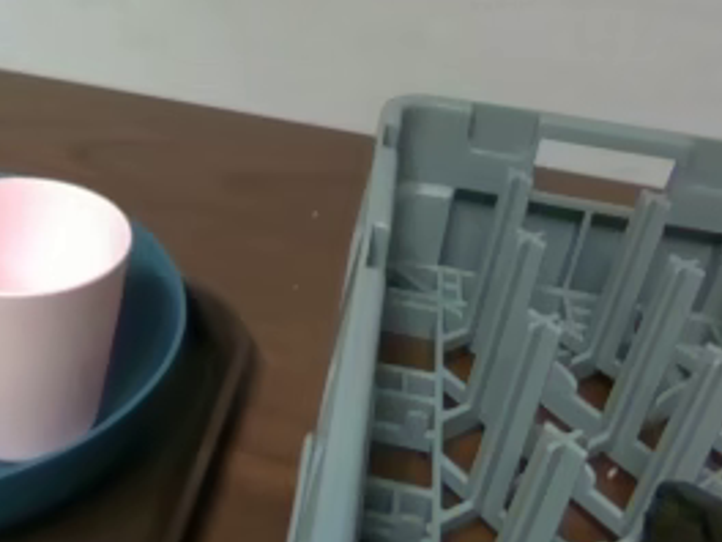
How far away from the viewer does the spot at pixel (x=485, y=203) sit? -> Its depth is about 16.6 inches.
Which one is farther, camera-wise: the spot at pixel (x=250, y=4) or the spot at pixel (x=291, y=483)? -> It's the spot at pixel (x=250, y=4).
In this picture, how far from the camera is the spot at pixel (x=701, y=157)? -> 15.8 inches from the camera.
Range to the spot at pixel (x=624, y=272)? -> About 16.1 inches.
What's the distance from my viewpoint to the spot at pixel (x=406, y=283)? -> Around 17.0 inches.
